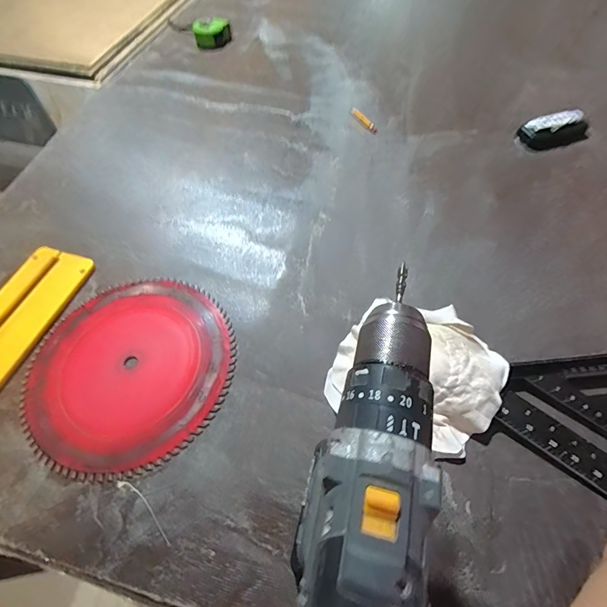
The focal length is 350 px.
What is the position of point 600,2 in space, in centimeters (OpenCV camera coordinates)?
(70.2, -71.1, 81.7)

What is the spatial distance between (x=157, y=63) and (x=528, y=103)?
0.772 m

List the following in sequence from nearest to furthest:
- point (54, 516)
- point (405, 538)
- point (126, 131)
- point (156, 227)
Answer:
point (405, 538)
point (54, 516)
point (156, 227)
point (126, 131)

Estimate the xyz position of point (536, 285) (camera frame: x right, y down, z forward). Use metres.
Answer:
(0.298, -0.024, 0.442)

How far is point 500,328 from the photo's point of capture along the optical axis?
41.6cm

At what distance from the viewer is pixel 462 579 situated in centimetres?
29.5

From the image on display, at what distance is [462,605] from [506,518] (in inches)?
3.25

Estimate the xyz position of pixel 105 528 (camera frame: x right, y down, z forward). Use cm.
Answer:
(-18.3, 20.9, 32.1)

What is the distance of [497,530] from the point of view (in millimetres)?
312

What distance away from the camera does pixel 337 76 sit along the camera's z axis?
70.5 centimetres

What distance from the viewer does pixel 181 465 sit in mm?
348

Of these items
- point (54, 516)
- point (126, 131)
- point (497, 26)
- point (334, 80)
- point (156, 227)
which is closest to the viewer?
point (54, 516)

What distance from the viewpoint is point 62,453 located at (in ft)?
1.157

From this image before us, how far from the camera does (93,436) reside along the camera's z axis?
14.13 inches

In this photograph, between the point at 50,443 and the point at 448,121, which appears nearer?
the point at 50,443

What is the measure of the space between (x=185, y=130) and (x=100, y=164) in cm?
15.6

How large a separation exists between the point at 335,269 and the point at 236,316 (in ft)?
0.480

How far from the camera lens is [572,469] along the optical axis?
12.80 inches

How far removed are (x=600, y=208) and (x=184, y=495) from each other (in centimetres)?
65.8

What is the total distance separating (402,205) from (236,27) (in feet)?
2.129

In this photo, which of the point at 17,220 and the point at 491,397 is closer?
the point at 491,397

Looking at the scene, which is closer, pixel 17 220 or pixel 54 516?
pixel 54 516

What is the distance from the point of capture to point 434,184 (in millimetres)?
544
